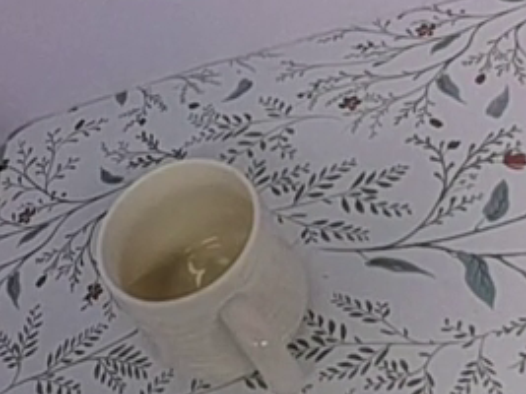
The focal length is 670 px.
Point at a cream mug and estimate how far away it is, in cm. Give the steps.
Position in the image: (168, 225)
Endpoints: (143, 178), (277, 392)
Span in the image = sqrt((277 - 143)**2 + (392 - 178)**2) = 252 px
True span ~ 13.5 cm
Depth = focal length * true span / span in the image = 670 * 13.5 / 252 = 35.9 cm
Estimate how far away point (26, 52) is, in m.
0.515
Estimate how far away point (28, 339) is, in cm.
42.4
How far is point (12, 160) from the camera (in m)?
0.543
